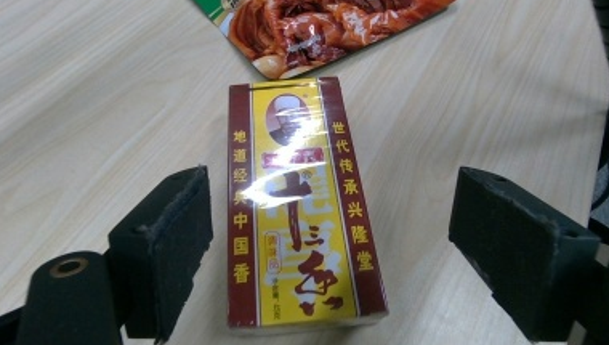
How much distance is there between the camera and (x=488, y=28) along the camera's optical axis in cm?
24.1

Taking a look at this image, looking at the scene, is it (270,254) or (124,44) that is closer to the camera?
(270,254)

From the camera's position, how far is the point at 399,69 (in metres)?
0.221

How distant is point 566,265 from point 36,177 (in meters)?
0.224

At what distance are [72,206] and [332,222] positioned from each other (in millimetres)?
131

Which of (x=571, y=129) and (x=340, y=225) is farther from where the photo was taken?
(x=571, y=129)

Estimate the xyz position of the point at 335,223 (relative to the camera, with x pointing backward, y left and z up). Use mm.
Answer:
(-142, -13, -21)

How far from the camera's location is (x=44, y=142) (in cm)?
19.3

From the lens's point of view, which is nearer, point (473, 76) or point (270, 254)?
point (270, 254)

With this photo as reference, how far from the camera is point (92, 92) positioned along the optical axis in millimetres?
211

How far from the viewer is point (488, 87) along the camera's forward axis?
0.213 meters

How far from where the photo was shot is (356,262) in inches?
5.27

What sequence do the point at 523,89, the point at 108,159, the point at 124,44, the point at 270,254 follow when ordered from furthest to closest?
the point at 124,44 > the point at 523,89 > the point at 108,159 > the point at 270,254

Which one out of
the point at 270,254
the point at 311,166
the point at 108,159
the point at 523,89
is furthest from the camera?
the point at 523,89

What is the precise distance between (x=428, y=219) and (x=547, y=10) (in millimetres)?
201

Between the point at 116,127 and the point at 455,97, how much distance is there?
20.0cm

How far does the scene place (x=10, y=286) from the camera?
0.153m

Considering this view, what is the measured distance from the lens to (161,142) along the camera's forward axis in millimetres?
192

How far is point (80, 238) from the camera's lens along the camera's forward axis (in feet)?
0.539

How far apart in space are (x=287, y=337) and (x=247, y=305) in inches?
1.17

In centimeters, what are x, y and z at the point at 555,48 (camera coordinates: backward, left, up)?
(-23.1, -16.7, 8.2)

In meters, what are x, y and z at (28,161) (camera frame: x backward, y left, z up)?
(-0.186, 0.151, 0.006)

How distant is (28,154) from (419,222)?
21.1 cm
